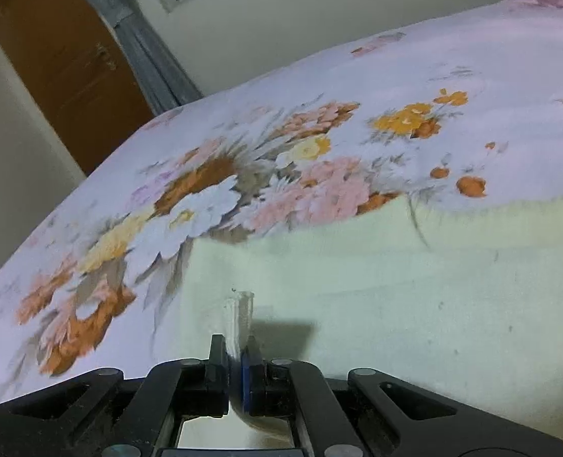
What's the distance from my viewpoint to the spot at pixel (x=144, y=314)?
Around 24.2 centimeters.

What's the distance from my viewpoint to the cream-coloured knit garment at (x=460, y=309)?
Around 14.5 centimeters.

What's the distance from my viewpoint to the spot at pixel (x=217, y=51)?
Around 154.7 centimeters.

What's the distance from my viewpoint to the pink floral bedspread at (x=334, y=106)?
Around 42.8 centimeters.

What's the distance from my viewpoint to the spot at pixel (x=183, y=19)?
Around 148.5 centimeters.

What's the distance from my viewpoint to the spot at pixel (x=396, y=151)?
Around 28.0 centimeters.

